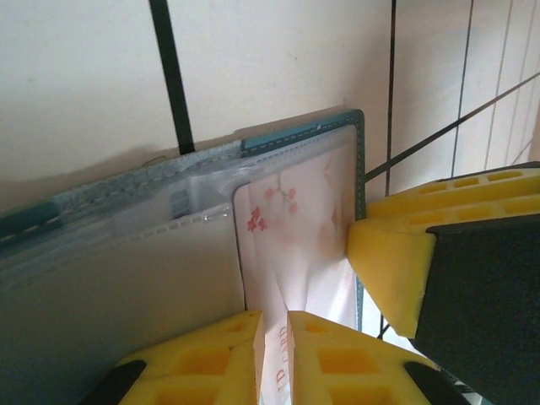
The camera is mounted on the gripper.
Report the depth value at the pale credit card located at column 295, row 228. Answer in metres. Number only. 0.100
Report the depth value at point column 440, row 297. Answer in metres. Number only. 0.091
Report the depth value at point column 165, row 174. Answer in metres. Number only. 0.069
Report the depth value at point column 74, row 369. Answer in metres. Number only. 0.062
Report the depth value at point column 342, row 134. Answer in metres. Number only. 0.112
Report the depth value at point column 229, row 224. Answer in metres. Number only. 0.082
